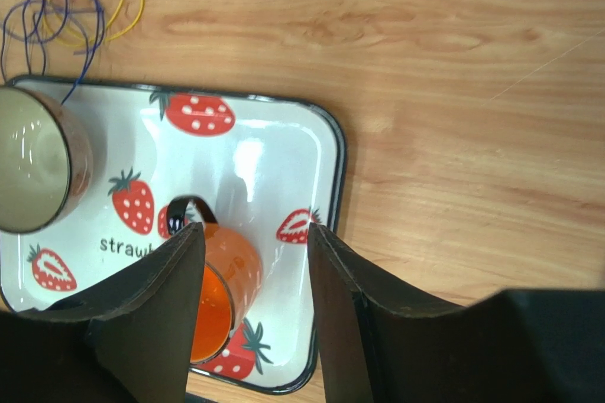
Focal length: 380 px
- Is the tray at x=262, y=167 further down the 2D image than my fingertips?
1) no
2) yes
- 1) no
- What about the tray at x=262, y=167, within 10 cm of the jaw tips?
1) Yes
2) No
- 2) No
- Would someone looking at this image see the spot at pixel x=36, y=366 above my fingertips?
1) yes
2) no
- 2) no
